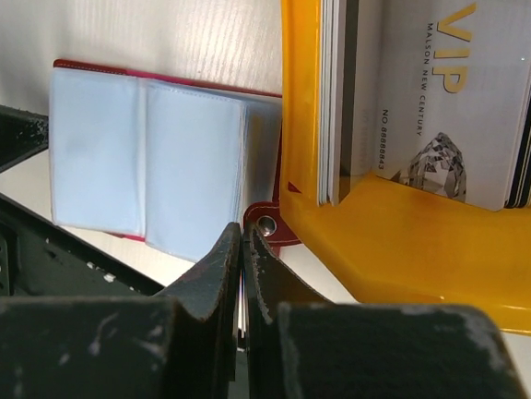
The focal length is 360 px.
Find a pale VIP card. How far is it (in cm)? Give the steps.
Position in the image: (465, 15)
Opposite edges: (380, 73), (529, 84)
Size in pixels = sqrt((529 - 380)**2 + (84 - 73)**2) = 149 px
Actual size ~ 5.0 cm
Depth = focal length * actual size / size in pixels = 360 * 5.0 / 149 = 12.1 cm
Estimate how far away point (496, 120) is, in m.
0.110
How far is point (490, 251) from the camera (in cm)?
9.9
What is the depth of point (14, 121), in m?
0.210
